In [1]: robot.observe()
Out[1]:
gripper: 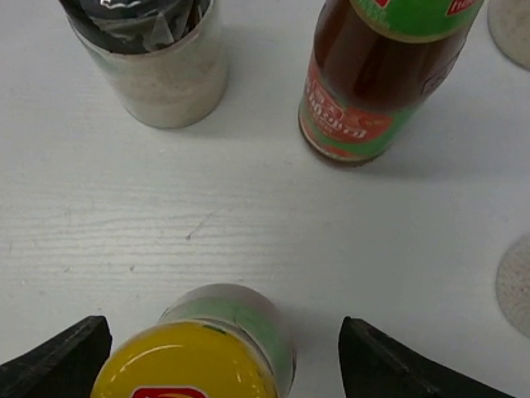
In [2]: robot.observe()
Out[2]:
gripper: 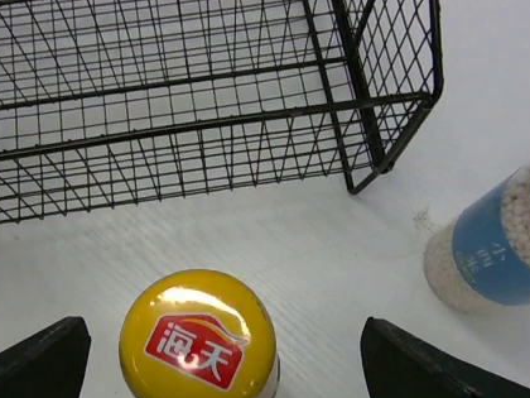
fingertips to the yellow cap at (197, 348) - 5.0 centimetres
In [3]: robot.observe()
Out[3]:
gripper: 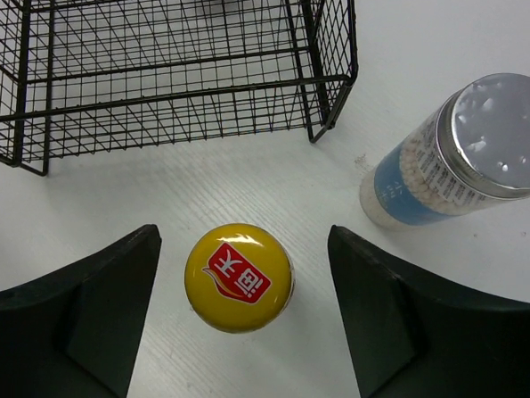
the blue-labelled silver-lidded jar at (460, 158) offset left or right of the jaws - Right: 9.8 centimetres
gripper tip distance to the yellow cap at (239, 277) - 4.6 centimetres
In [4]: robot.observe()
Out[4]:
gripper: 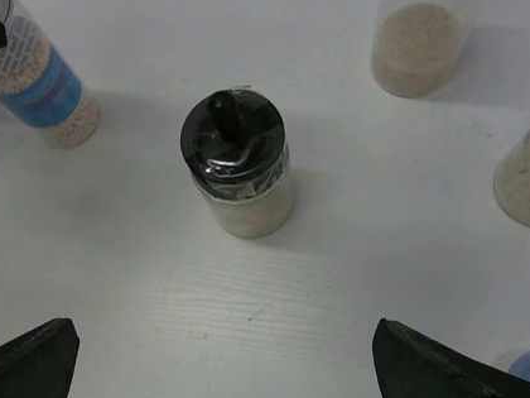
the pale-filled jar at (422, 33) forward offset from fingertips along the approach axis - 24.5 centimetres
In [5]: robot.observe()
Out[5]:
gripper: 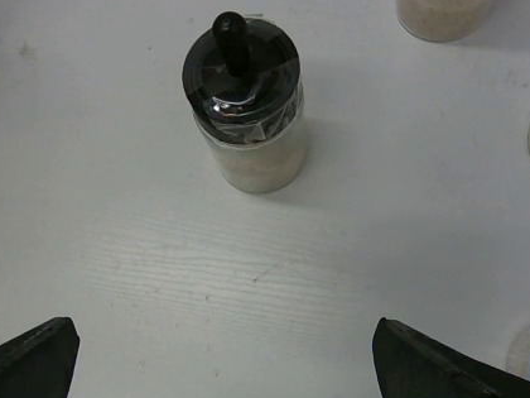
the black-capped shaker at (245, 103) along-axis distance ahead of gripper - 13.9 centimetres
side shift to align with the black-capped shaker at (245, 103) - Right: 1.1 centimetres
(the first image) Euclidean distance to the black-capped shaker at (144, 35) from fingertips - 11.0 centimetres
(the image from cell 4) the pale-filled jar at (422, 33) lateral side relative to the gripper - Right
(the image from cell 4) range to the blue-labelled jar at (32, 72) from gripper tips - 27.0 centimetres
